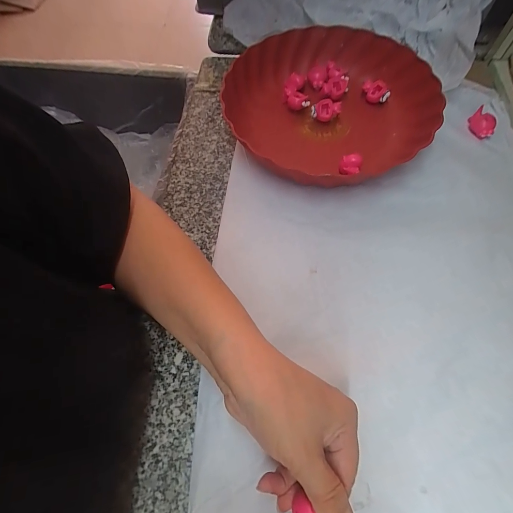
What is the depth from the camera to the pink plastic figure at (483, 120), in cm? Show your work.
Edges: (472, 114), (493, 134)
True size across the line of sight ≈ 3.4 cm
Apparent size = sqrt((493 - 472)^2 + (134 - 114)^2) = 29 px
Focal length ≈ 290 px
Distance from the camera = focal length * true size / apparent size = 290 * 3.4 / 29 = 34.0 cm
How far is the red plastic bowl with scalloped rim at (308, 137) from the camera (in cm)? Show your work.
Edges: (221, 105), (445, 105)
True size across the line of sight ≈ 27.5 cm
Apparent size = 445 - 221 = 224 px
Distance from the camera = focal length * true size / apparent size = 290 * 27.5 / 224 = 35.6 cm
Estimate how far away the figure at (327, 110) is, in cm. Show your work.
Edges: (311, 110), (341, 110)
True size across the line of sight ≈ 3.8 cm
Apparent size = 341 - 311 = 30 px
Distance from the camera = focal length * true size / apparent size = 290 * 3.8 / 30 = 36.7 cm
